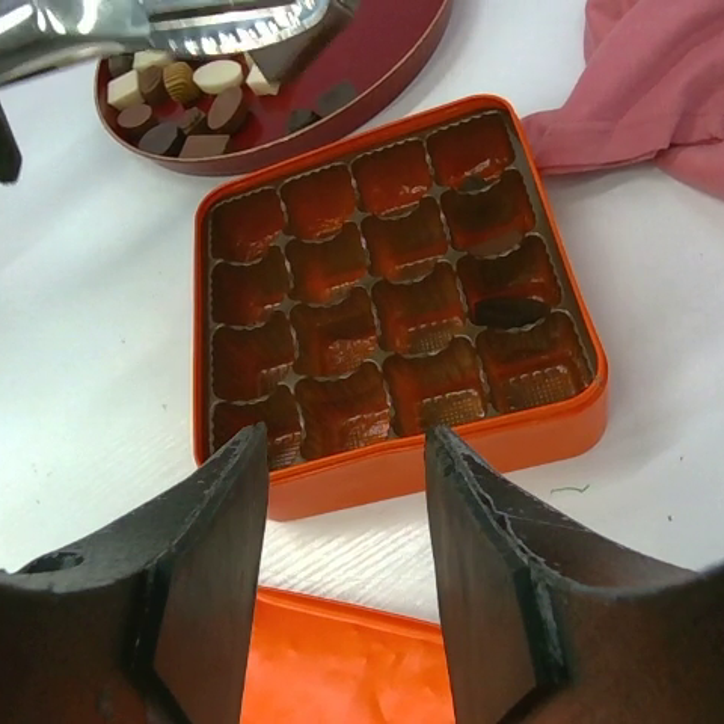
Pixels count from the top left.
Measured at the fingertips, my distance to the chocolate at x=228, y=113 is 377 millimetres.
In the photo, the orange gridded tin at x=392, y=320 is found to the right of the gripper.
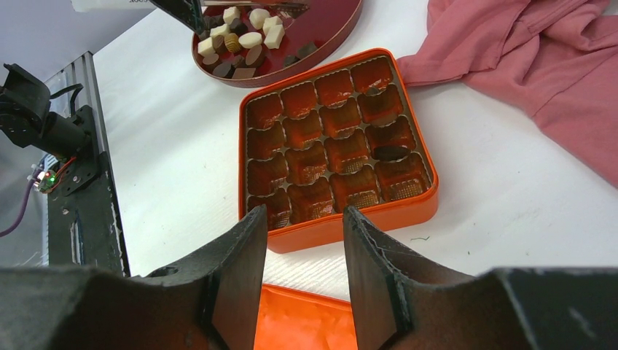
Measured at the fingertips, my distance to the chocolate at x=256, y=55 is 382 millimetres.
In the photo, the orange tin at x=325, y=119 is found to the right of the gripper.
